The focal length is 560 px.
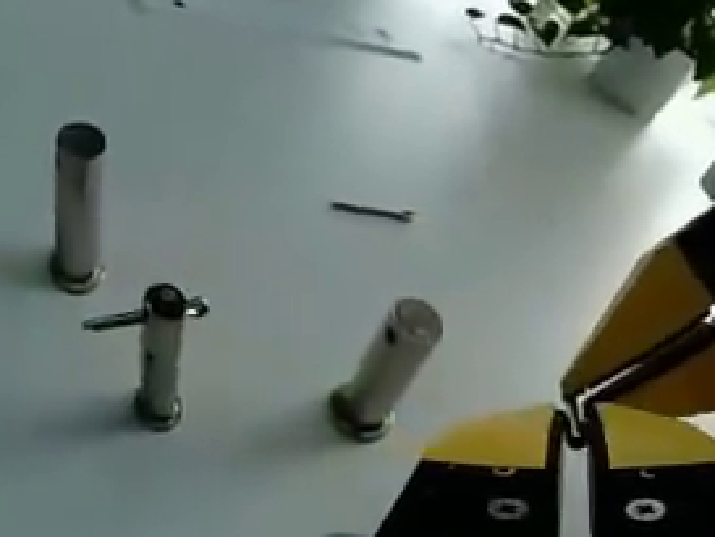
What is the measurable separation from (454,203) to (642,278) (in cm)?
25.9

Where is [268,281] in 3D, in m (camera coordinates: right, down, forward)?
(-0.043, 0.007, 0.264)

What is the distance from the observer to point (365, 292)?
28.4 centimetres

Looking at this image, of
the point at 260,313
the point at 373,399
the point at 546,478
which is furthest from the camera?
the point at 260,313

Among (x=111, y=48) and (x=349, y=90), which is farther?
(x=349, y=90)

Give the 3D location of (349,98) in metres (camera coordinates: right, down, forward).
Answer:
(-0.010, -0.129, 0.417)

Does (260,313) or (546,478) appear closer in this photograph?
(546,478)

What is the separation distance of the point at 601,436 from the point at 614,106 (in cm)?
78.4

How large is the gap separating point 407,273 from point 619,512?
239mm

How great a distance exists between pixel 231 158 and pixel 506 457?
25.7 centimetres

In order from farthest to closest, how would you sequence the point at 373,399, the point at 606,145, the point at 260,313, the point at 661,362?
the point at 606,145 → the point at 260,313 → the point at 373,399 → the point at 661,362

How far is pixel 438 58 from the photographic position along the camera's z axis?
0.556m

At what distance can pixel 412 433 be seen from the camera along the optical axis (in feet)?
0.769

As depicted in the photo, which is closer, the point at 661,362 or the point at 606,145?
the point at 661,362

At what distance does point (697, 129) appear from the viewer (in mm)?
916

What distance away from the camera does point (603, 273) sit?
1.263 feet

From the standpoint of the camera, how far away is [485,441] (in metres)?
0.099

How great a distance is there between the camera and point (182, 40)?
1.219 feet

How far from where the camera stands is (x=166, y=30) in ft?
1.218

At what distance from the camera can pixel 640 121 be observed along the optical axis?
0.744 meters

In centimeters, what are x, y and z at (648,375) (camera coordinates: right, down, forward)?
(7.0, 2.9, 12.5)

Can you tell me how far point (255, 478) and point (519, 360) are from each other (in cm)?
16.1

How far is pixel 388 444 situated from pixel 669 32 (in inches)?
26.94
